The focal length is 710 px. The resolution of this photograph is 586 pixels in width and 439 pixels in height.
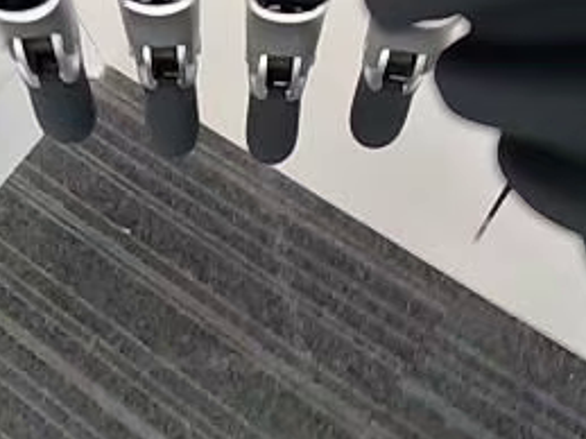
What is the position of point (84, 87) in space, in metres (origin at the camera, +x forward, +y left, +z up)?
(0.161, 0.046, 0.029)

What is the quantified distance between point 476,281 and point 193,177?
291mm

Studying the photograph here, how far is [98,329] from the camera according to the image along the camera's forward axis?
0.666 metres

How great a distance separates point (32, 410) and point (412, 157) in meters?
0.418

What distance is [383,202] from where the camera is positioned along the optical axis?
0.604 metres

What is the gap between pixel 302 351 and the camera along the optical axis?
0.629 metres

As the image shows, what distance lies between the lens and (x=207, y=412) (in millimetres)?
623

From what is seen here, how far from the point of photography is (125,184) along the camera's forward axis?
71.6 centimetres

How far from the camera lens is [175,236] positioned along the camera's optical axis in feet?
2.255

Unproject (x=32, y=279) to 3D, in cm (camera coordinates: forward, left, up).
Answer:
(69.5, 25.7, -6.0)

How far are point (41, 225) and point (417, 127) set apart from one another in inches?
16.19

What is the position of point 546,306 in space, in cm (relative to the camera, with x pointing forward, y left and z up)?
(55.8, -19.9, -6.9)

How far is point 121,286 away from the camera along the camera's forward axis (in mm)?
678

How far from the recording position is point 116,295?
2.216 feet

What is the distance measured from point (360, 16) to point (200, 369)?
358 mm

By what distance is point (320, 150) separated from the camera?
609 mm

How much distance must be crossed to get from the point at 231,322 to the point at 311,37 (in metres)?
0.512
